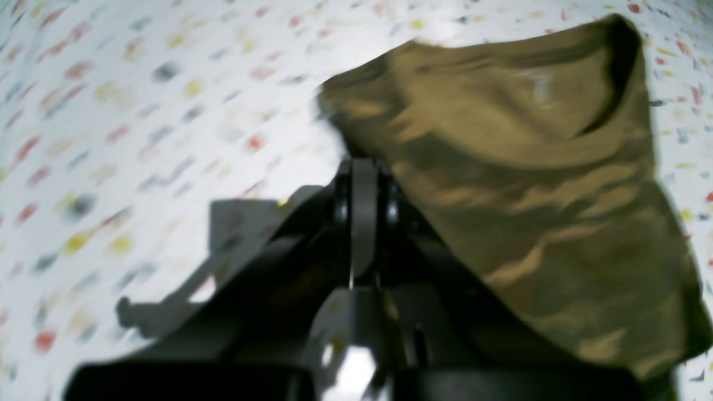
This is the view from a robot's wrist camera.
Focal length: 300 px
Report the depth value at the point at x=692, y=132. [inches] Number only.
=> 9.8
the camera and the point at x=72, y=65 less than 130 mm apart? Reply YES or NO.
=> NO.
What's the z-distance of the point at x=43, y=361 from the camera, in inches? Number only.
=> 6.3
